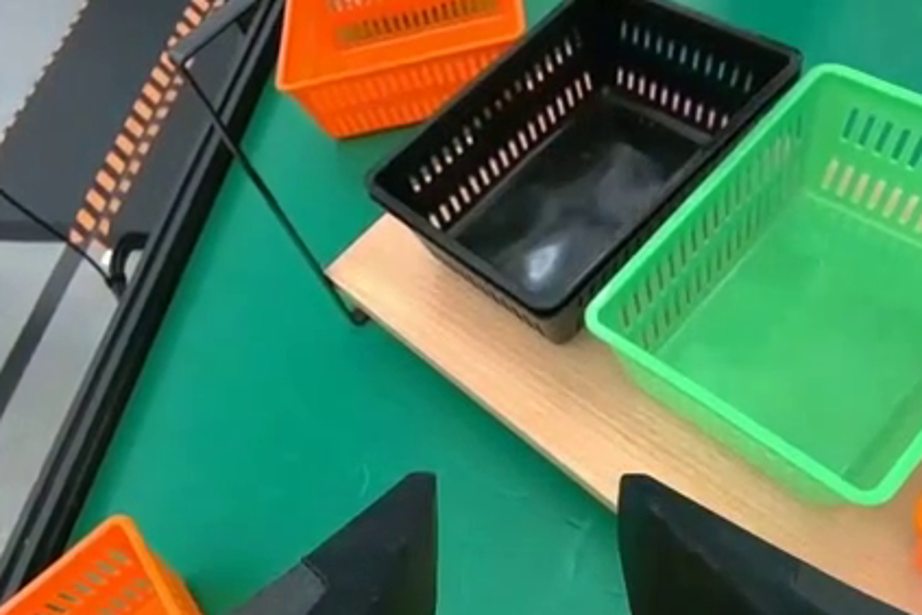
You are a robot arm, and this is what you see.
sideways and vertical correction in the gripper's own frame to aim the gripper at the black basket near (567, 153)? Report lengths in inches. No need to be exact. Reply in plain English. Shift 2 inches to the right and 2 inches up.
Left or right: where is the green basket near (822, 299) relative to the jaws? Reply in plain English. Right!
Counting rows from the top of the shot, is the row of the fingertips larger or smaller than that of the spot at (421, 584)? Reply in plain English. The row number is smaller for the fingertips.
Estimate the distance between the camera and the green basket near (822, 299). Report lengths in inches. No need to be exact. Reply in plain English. Somewhere near 12 inches.
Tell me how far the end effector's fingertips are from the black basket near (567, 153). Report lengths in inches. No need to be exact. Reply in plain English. Something like 12 inches.
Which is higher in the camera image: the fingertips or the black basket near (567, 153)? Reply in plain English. In the camera image, the black basket near (567, 153) appears higher than the fingertips.
